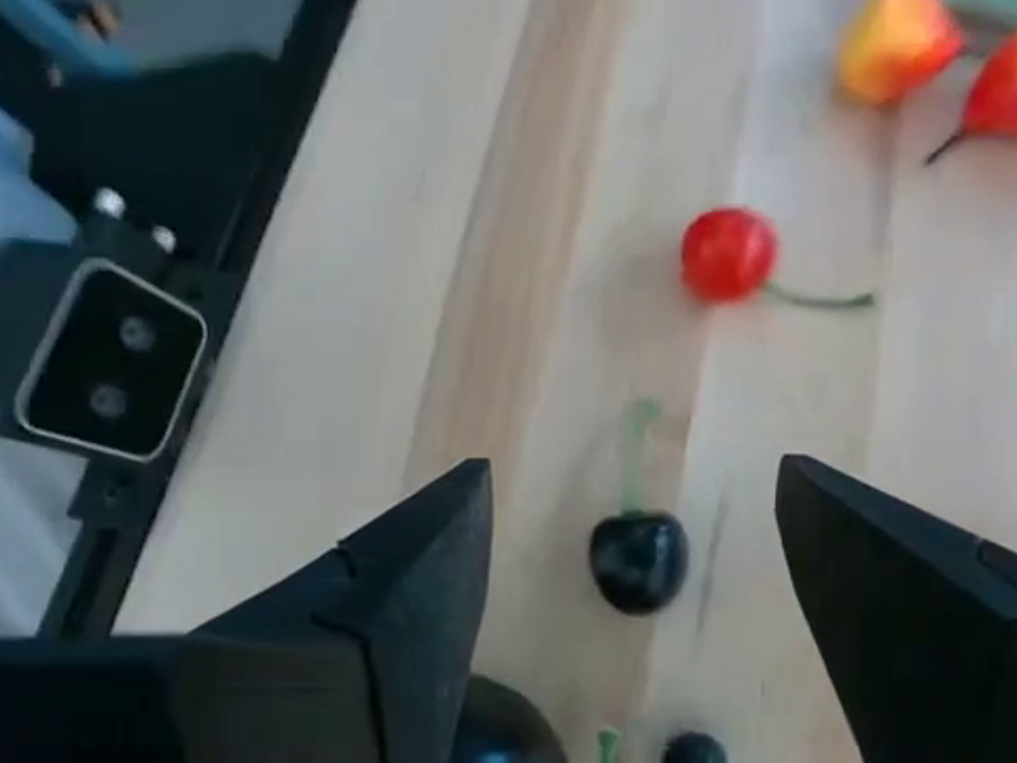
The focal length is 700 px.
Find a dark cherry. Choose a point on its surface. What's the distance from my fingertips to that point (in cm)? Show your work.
Where the fingertips would meet: at (652, 497), depth ≈ 10.9 cm
Dark cherry: at (638, 541), depth ≈ 15.9 cm
Forward = object depth − fingertip depth = 15.9 − 10.9 = 5.0 cm
Right of the fingertips ≈ 0.2 cm
Down from the fingertips ≈ 1.9 cm
Straight-line distance = √(forward² + right² + down²) = √(5.0² + 0.2² + 1.9²) = 5.4 cm
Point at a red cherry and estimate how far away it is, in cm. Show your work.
Location: (732, 236)
Opposite edges: (683, 255), (776, 255)
Apparent size = 776 − 683 = 93 px
Physical size ≈ 2.4 cm
Distance from the camera = focal length × physical size / apparent size = 700 × 2.4 / 93 = 18.1 cm
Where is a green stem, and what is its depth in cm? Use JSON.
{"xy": [823, 304], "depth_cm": 19.3}
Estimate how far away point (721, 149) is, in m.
0.211
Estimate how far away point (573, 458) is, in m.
0.186
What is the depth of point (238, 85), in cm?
49.9
